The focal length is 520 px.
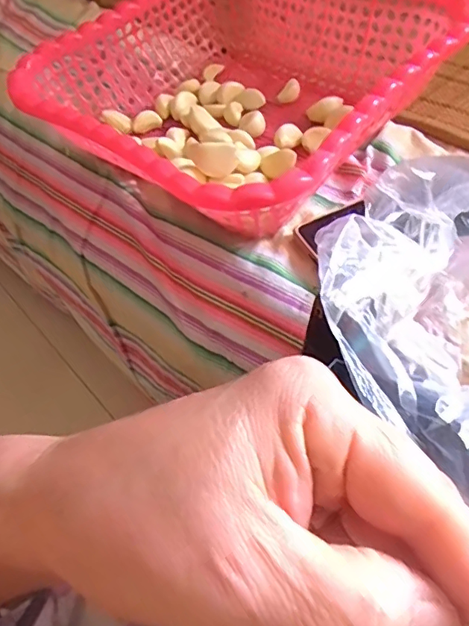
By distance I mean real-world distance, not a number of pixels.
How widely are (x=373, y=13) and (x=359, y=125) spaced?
0.194 metres

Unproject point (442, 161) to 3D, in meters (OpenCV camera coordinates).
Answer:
(0.115, -0.084, 0.286)

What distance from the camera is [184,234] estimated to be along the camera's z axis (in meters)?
0.416

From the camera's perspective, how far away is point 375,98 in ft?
1.153

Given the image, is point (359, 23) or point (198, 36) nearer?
point (359, 23)

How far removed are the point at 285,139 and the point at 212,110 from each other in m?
0.094

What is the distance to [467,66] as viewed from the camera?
516 mm

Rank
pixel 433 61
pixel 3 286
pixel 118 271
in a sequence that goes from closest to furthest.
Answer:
pixel 433 61, pixel 118 271, pixel 3 286

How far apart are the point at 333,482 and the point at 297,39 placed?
20.22 inches

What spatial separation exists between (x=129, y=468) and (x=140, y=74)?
462 millimetres

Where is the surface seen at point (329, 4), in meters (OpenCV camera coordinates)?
(0.090, -0.294, 0.490)

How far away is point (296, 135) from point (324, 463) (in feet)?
1.233

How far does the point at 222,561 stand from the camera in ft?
0.383

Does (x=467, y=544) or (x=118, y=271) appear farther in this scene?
(x=118, y=271)

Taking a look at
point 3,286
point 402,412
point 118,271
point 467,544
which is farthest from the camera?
point 3,286

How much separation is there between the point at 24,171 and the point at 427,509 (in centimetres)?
49.7

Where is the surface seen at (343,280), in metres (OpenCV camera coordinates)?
(0.050, -0.015, 0.239)

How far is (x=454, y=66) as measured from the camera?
0.512m

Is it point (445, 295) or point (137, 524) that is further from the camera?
point (445, 295)

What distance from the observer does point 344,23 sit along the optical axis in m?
0.484

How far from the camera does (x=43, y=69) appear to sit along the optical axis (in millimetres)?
433

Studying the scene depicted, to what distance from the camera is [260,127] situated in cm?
46.9

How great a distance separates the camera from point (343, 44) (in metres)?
0.493
